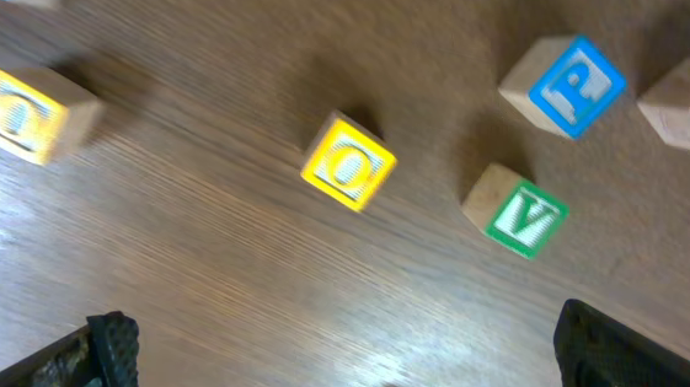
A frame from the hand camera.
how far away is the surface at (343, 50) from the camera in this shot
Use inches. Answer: 7.3 inches
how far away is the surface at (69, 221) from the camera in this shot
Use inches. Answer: 8.1 inches
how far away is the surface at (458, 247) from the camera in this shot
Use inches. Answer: 8.7 inches
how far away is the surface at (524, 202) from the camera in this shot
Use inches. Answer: 7.1 inches
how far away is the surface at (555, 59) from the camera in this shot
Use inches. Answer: 6.5 inches
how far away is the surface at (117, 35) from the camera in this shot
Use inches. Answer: 7.0 inches
